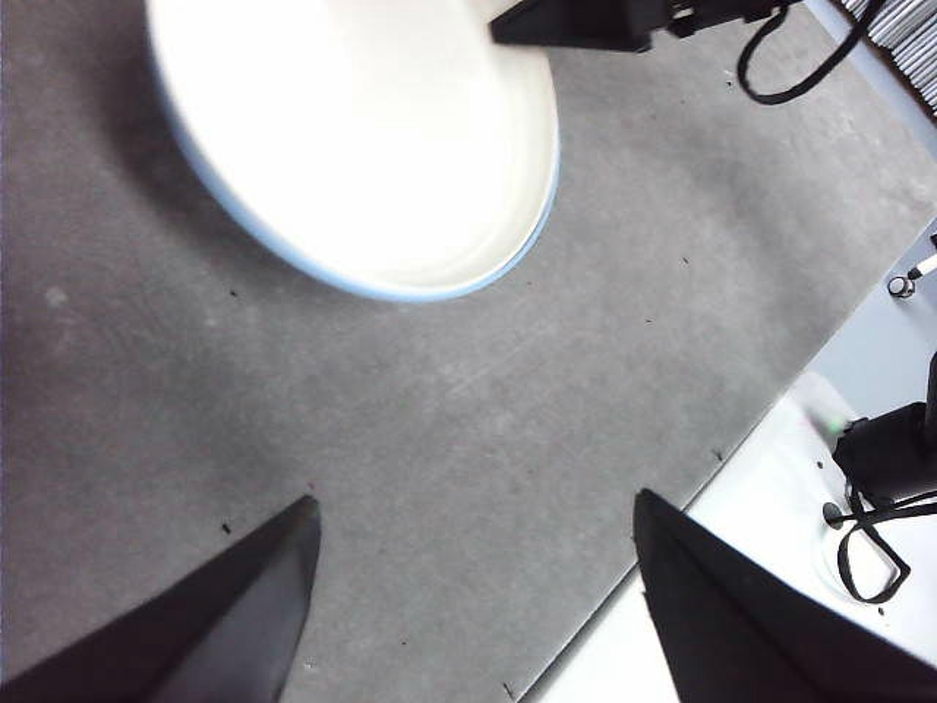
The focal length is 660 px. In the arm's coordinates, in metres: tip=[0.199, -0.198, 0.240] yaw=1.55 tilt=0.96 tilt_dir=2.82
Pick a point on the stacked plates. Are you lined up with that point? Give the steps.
Stacked plates: at (368, 132)
Spot straight below the gripper: (290, 654)
Gap right in the picture: about -0.011 m (as if seen from straight overhead; perspective puts the point's pixel right of the landing spot)
Gap up in the picture: about 0.223 m
Picture right, in the arm's axes = (cos(yaw), sin(yaw)) = (cos(1.55), sin(1.55)) = (0.021, 1.000)
Picture up, in the arm's axes = (-sin(yaw), cos(yaw)) = (-1.000, 0.021)
Move = gap right * picture right + gap up * picture up = -0.011 * (0.021, 1.000) + 0.223 * (-1.000, 0.021) = (-0.223, -0.006) m
New position = tip + move = (0.199, -0.198) + (-0.223, -0.006) = (-0.024, -0.204) m
Length of the move = sqrt((-0.223)^2 + (-0.006)^2) = 0.223 m
Lined up (within 0.02 m)? 0.223 >= 0.02, so no
